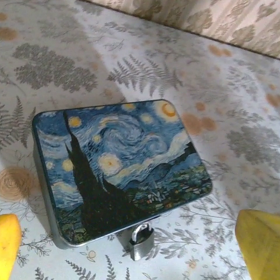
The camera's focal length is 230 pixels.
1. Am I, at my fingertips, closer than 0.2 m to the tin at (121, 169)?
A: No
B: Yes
B
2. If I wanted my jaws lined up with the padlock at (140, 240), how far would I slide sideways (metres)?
right by 0.016 m
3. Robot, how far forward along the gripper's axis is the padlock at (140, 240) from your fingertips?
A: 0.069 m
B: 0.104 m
B
